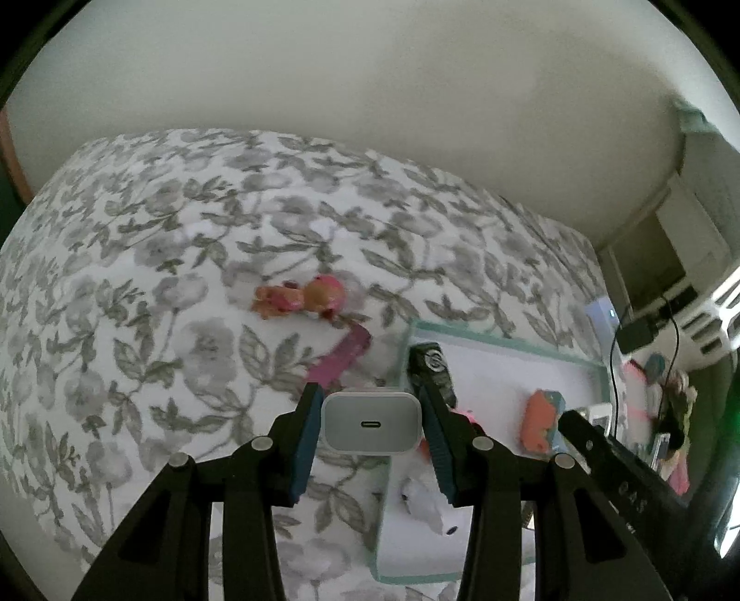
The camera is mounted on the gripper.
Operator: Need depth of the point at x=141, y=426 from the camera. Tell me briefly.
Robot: The camera sees the point at x=141, y=426 at a depth of 179 mm.
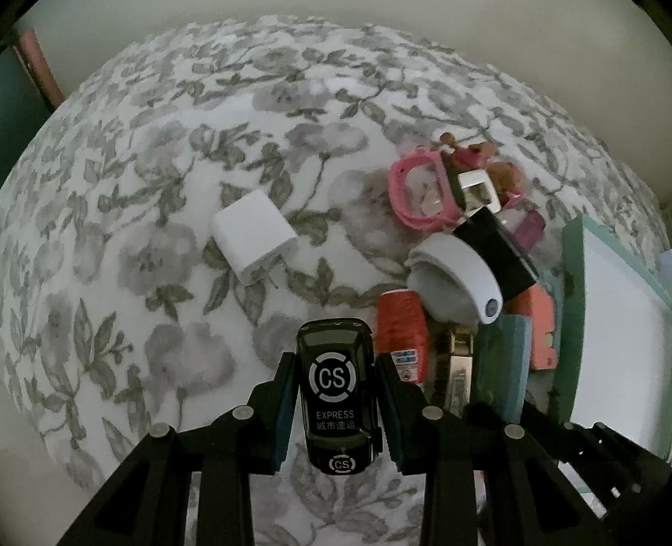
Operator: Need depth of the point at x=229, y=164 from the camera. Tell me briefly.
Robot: The camera sees the point at x=229, y=164 at a depth of 196 mm.
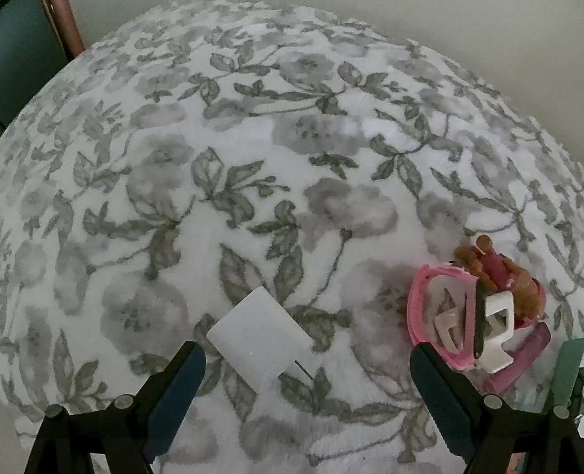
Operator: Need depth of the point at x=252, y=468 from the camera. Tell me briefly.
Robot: The camera sees the point at x=252, y=468 at a depth of 120 mm.
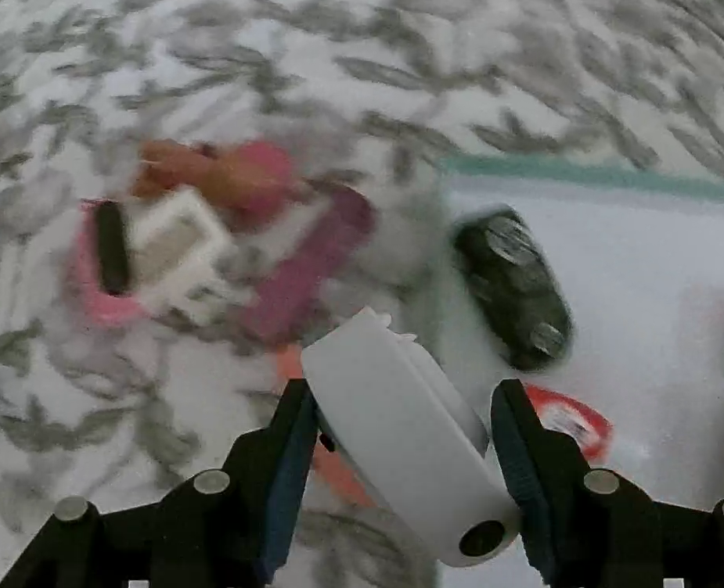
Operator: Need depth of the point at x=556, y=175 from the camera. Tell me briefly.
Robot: The camera sees the point at x=556, y=175 at a depth of 206 mm.
